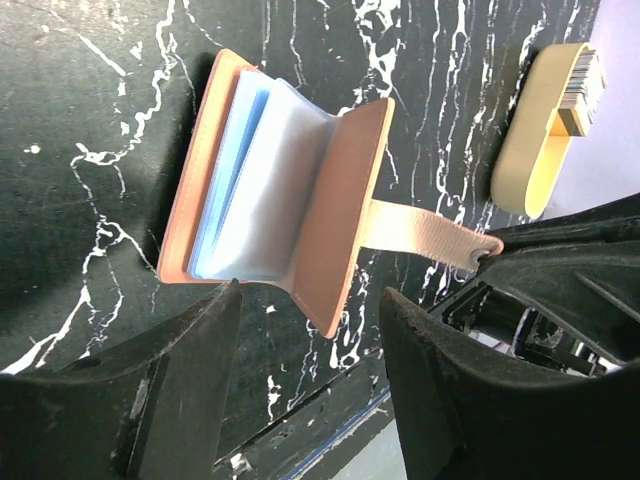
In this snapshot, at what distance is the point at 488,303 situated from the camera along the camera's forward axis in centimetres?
51.0

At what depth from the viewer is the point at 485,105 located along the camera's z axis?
0.375 m

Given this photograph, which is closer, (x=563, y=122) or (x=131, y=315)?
(x=131, y=315)

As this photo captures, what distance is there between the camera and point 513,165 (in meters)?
0.414

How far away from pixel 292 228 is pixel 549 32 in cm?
43.4

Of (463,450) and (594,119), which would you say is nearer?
(463,450)

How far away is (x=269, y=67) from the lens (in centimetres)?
19.2

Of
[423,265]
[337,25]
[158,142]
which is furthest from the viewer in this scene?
[423,265]

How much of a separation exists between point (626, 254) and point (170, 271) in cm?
18.3

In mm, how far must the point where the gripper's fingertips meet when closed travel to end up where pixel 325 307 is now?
17

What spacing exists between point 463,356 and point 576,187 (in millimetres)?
718

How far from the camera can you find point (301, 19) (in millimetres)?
196

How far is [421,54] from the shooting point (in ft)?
0.910

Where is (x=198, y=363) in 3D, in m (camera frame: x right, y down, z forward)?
(-0.028, 0.030, 0.096)

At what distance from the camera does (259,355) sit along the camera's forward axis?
25.1 centimetres

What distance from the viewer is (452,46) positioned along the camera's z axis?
304 millimetres

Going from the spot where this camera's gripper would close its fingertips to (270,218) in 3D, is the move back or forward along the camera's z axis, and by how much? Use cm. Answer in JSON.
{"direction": "forward", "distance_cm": 3.7}

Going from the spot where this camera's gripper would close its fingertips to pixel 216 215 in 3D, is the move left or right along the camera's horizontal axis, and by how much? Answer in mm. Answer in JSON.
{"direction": "left", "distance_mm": 40}

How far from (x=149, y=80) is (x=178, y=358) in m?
0.119

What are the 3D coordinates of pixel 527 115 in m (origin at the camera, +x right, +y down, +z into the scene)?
(0.228, -0.135, 0.412)

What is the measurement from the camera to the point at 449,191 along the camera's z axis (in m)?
0.375

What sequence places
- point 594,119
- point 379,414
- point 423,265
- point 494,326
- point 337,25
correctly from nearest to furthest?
point 337,25 < point 423,265 < point 379,414 < point 494,326 < point 594,119

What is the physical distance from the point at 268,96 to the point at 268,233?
0.062 metres

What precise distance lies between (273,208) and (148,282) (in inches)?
2.64

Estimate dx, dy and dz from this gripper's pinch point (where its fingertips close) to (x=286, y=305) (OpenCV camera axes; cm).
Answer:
(-1.5, 2.2, 10.5)

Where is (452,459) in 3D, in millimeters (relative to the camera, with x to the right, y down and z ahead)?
(25, 40, 71)

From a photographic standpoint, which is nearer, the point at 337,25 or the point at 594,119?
the point at 337,25
